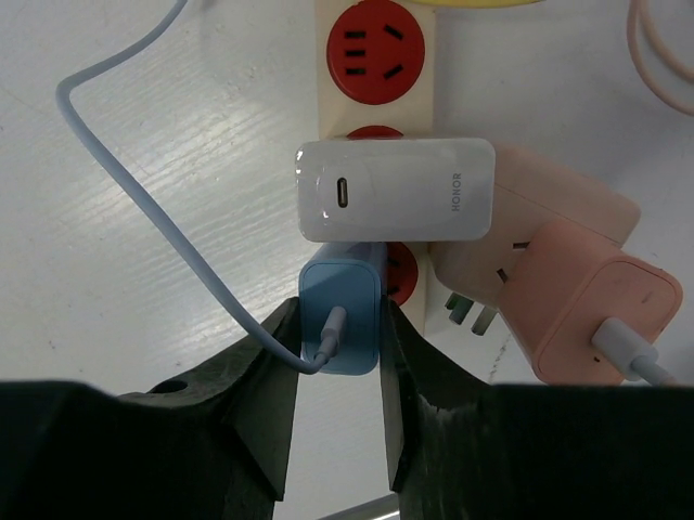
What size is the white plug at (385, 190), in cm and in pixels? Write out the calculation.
True size ≈ 5.4 cm
Endpoints: (298, 191), (492, 189)
Size in pixels = √((492 − 298)² + (191 − 189)²) = 194 px
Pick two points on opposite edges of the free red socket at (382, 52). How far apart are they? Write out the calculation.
True size ≈ 3.7 cm
Endpoints: (326, 52), (424, 52)
Size in pixels = 424 − 326 = 98 px
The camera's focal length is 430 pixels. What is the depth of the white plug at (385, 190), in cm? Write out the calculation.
Depth = focal length × true size ÷ size in pixels = 430 × 5.4 ÷ 194 = 12.0 cm
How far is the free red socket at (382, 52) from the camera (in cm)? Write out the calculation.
Depth = focal length × true size ÷ size in pixels = 430 × 3.7 ÷ 98 = 16.2 cm
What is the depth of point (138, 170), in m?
0.208
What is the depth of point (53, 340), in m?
0.243
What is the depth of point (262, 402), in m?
0.079
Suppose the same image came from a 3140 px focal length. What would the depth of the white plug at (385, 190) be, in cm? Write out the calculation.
Depth = focal length × true size ÷ size in pixels = 3140 × 5.4 ÷ 194 = 87.4 cm
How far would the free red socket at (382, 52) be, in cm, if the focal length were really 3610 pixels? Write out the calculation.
Depth = focal length × true size ÷ size in pixels = 3610 × 3.7 ÷ 98 = 136.3 cm
